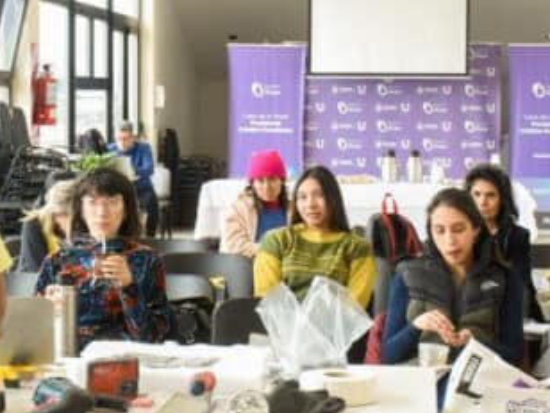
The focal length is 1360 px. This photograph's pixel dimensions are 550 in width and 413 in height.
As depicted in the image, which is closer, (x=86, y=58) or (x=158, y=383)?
(x=158, y=383)

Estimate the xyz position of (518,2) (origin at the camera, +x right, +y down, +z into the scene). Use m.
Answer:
(3.15, -2.63, 17.55)

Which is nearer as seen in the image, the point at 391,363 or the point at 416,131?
the point at 391,363

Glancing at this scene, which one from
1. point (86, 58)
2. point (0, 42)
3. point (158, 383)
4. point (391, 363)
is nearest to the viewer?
point (158, 383)

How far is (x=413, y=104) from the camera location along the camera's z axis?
15.3 m

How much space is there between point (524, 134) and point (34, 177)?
22.0ft

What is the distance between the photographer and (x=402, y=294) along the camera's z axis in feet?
14.7

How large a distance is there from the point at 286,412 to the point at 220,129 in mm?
16982

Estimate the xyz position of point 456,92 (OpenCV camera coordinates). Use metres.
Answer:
(2.04, -1.29, 15.30)

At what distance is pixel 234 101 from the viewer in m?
15.1

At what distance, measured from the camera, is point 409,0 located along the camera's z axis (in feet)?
49.9

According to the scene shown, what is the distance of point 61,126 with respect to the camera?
1309 centimetres

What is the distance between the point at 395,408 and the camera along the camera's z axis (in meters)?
3.16

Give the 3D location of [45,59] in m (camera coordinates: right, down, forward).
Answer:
(-2.10, -1.34, 12.52)

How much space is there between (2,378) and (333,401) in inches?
32.3

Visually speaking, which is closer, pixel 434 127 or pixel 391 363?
pixel 391 363

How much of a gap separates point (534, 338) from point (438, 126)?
10.5m

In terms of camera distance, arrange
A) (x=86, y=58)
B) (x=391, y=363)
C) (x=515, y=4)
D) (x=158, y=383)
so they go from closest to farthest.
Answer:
(x=158, y=383) → (x=391, y=363) → (x=86, y=58) → (x=515, y=4)

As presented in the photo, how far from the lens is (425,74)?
1515 centimetres

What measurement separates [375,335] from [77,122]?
9326 mm

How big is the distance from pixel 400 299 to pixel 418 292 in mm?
86

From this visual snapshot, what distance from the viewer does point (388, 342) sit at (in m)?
4.48

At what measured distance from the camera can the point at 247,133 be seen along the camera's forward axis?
593 inches
